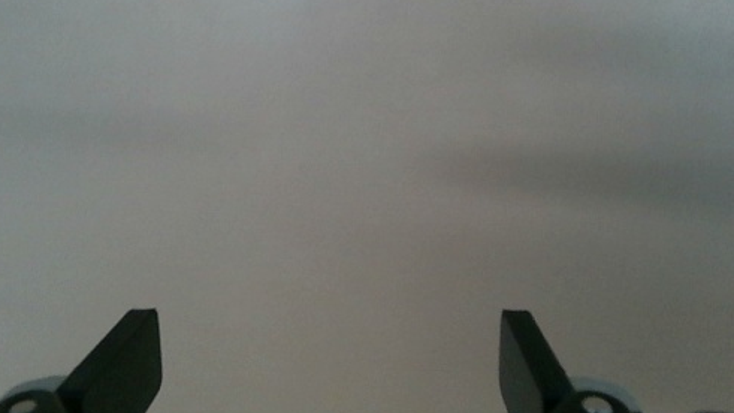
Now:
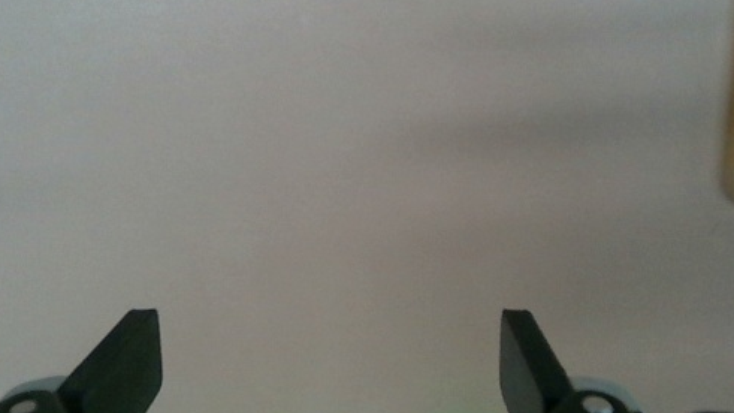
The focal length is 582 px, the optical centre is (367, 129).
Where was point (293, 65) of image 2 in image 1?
[233, 203]
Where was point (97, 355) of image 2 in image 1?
on the gripper
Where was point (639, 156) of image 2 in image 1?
[641, 395]
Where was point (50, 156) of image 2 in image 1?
out of view
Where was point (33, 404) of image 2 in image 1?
on the gripper
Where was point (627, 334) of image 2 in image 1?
out of view
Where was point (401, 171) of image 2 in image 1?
[342, 350]
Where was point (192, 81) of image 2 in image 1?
[114, 198]
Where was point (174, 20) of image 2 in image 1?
[103, 125]
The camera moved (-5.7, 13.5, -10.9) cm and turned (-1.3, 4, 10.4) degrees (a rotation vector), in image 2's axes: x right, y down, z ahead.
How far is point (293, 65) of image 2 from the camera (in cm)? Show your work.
Same point in image 1: (233, 203)
Lens distortion: small
Without the rotation = (233, 203) rotated by (1.3, -4, -10.4) degrees = (205, 218)
Parallax in y = 218 − 65 = 153 px
Pixels from centre = 218 − 129 = 89 px
Depth = (focal length × move down − pixels from centre × move ahead) ÷ parallax = (582 × 13.5 − 89 × (-10.9)) ÷ 153 = (7857 − (-970.1)) ÷ 153 = 8827.1 ÷ 153 = 57.7 cm
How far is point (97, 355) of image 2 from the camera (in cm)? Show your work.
Same point in image 1: it moves with the camera, so can't triangulate
Estimated depth ≈ 12.4 cm
